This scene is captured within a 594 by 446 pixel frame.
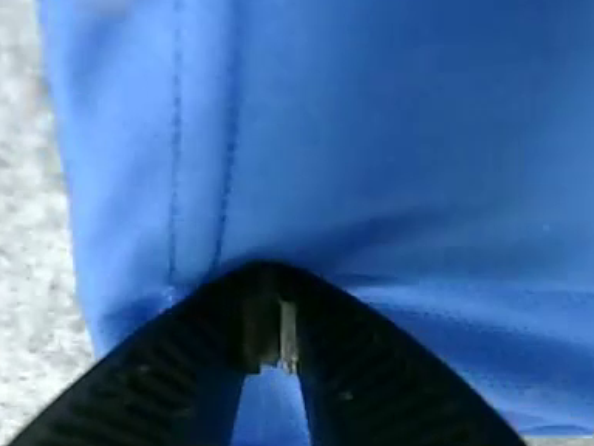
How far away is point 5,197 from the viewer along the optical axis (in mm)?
110

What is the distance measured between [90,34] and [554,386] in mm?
118

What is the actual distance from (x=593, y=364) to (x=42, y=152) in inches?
4.56

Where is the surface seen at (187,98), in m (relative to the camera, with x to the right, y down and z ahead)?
(-0.014, -0.016, 0.091)

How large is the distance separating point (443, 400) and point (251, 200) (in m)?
0.040

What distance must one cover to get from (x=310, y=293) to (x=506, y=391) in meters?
0.059

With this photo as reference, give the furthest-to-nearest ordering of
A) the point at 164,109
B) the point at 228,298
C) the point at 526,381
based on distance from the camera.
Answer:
the point at 526,381 → the point at 228,298 → the point at 164,109

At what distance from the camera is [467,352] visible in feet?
0.468

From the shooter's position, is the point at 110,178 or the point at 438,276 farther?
the point at 438,276

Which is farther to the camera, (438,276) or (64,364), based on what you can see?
(64,364)

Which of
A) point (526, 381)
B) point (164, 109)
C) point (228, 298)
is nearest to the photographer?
point (164, 109)

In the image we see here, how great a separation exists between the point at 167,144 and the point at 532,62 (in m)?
0.050

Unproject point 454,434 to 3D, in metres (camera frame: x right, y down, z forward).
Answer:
(0.019, 0.026, 0.089)

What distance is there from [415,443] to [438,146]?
40 millimetres

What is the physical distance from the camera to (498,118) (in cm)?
9.6

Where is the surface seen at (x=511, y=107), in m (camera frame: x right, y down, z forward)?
(0.029, -0.016, 0.095)

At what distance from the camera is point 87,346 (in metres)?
0.147

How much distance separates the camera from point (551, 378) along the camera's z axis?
0.150m

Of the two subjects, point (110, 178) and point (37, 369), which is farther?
point (37, 369)

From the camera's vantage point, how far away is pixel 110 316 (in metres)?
0.125

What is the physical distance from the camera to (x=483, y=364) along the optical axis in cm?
14.5

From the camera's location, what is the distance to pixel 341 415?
9.3 centimetres

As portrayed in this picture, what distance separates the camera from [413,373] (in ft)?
0.326
